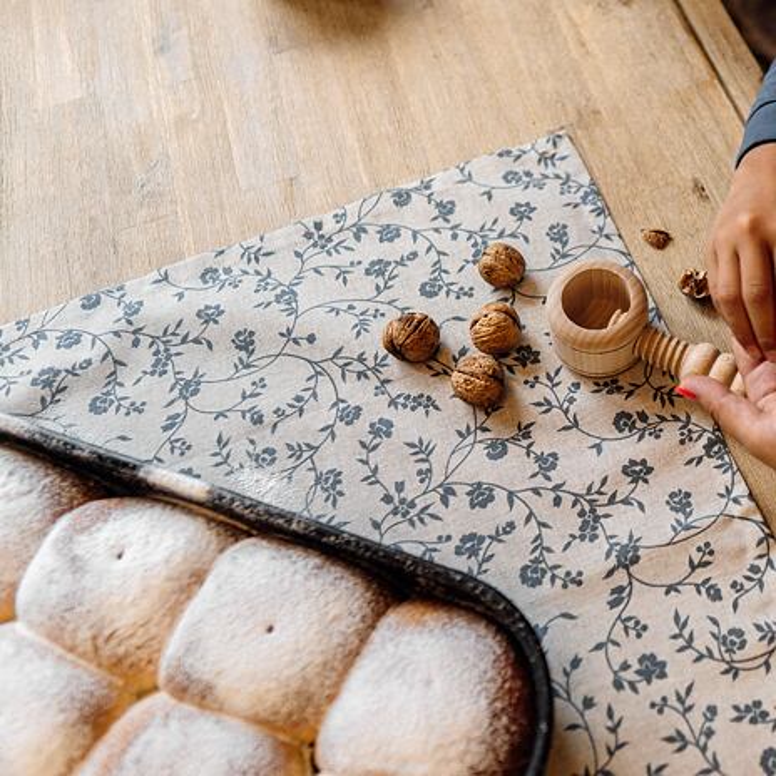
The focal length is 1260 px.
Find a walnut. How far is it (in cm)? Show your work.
Position in the image: (412, 336)
Endpoints: (383, 338), (439, 336)
Size in the image = √((439 - 383)² + (338 - 336)²) = 56 px
Actual size ≈ 3.5 cm
Depth = focal length · actual size / size in the image = 1260 · 3.5 / 56 = 78.8 cm
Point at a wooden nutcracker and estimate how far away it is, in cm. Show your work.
Position in the image: (621, 328)
Endpoints: (549, 293), (743, 388)
Size in the image = √((743 - 549)² + (388 - 293)²) = 216 px
Actual size ≈ 12.9 cm
Depth = focal length · actual size / size in the image = 1260 · 12.9 / 216 = 75.2 cm
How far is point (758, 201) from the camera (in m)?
0.713
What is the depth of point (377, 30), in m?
0.978
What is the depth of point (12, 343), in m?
0.862
